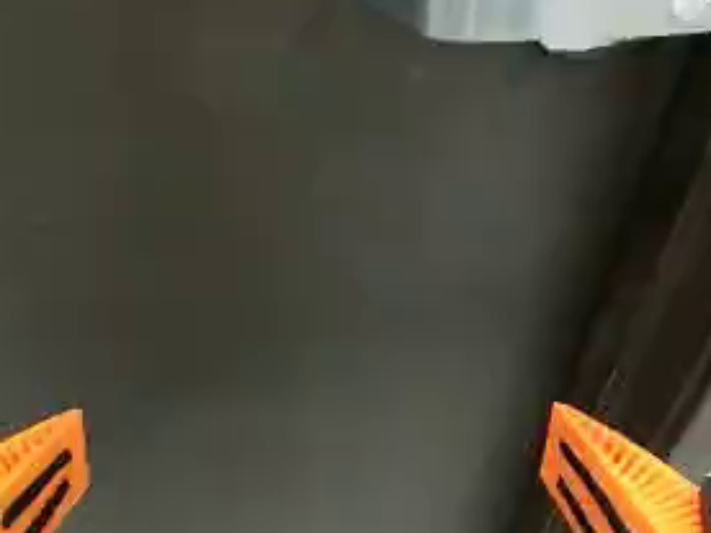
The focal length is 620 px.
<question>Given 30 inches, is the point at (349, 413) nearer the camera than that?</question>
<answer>yep</answer>
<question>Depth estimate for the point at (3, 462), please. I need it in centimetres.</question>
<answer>14.1</answer>
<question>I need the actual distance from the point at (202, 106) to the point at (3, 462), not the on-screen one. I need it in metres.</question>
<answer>0.188</answer>
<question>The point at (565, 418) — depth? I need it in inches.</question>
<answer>7.0</answer>
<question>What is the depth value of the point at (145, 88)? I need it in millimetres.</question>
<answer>272</answer>
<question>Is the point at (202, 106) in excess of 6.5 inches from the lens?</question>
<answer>yep</answer>
